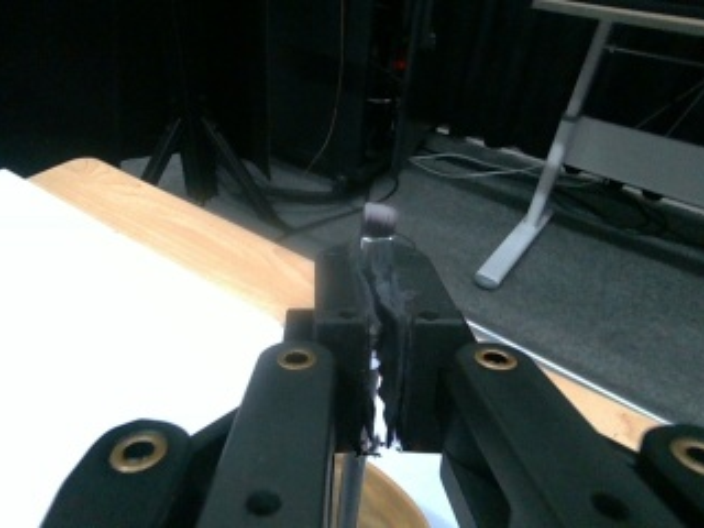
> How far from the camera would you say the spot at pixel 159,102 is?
Estimated at 56.1 in.
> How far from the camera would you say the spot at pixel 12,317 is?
Estimated at 13.5 in.
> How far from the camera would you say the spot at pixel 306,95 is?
Estimated at 56.8 in.
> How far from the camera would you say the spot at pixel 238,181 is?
Estimated at 58.6 in.
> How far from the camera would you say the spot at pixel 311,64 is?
Estimated at 54.8 in.
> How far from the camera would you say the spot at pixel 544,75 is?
Estimated at 71.2 in.
